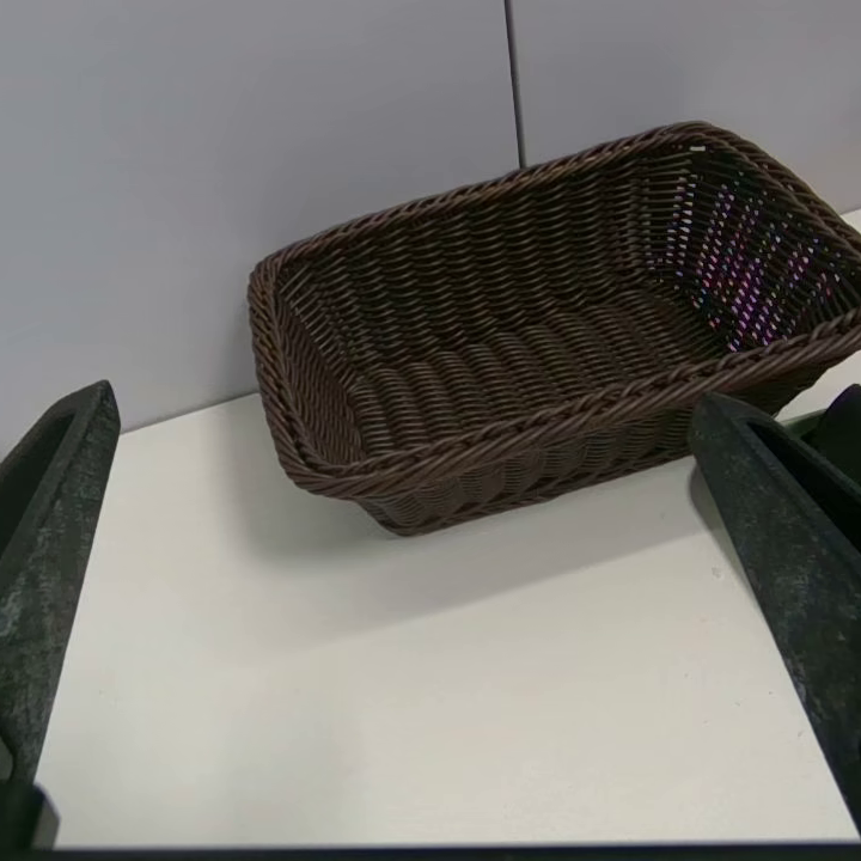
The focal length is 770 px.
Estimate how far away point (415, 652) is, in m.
0.390
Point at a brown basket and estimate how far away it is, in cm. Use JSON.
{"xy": [565, 323], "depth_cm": 50.6}
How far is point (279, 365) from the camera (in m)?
0.406
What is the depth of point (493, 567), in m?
0.412
